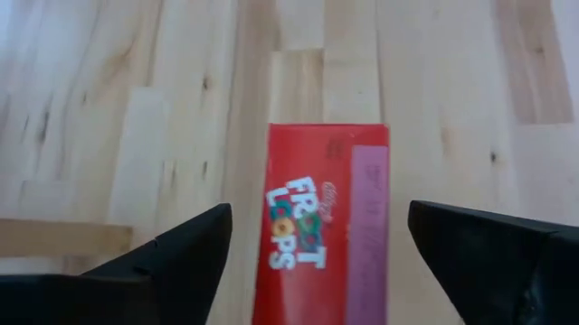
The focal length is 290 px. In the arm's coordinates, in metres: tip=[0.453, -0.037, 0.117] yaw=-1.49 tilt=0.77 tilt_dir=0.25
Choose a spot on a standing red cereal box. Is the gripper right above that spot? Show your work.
Standing red cereal box: at (326, 221)
Going straight down, the gripper lands at: (319, 216)
Offset right in the image ≈ 0.004 m
Offset up in the image ≈ -0.006 m
Image right, in the arm's axes = (cos(yaw), sin(yaw)) = (cos(-1.49), sin(-1.49)) = (0.081, -0.997)
Image up, in the arm's axes = (-sin(yaw), cos(yaw)) = (0.997, 0.081)
Move = offset right · image right + offset up · image up = 0.004 · (0.081, -0.997) + (-0.006) · (0.997, 0.081) = (-0.006, -0.004) m
New position = tip + move = (0.453, -0.037) + (-0.006, -0.004) = (0.447, -0.041) m
Distance to move = √((-0.006)² + (-0.004)²) = 0.007 m
Lined up (within 0.02 m)? 0.007 < 0.02, so yes
